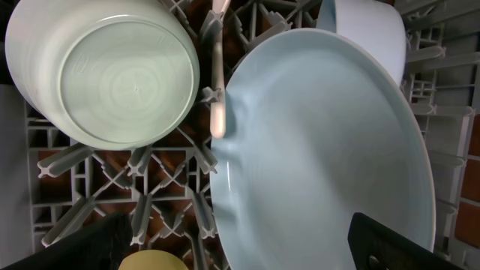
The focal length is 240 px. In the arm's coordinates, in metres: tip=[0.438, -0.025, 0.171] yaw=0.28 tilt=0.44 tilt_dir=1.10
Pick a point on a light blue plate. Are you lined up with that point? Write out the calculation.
Light blue plate: at (320, 153)
Spot straight below the gripper: (198, 165)
Gap right in the picture ~ 0.070 m
Gap up in the picture ~ 0.016 m
Picture right, in the arm's axes = (cos(yaw), sin(yaw)) = (cos(0.28), sin(0.28)) = (0.961, 0.276)
Picture up, in the arm's axes = (-sin(yaw), cos(yaw)) = (-0.276, 0.961)
Move = gap right * picture right + gap up * picture up = 0.070 * (0.961, 0.276) + 0.016 * (-0.276, 0.961) = (0.063, 0.035) m
Goal = tip + move = (0.438, -0.025) + (0.063, 0.035) = (0.501, 0.010) m
Length of the move = sqrt(0.063**2 + 0.035**2) = 0.072 m
Lined up (within 0.02 m)? 0.072 >= 0.02, so no
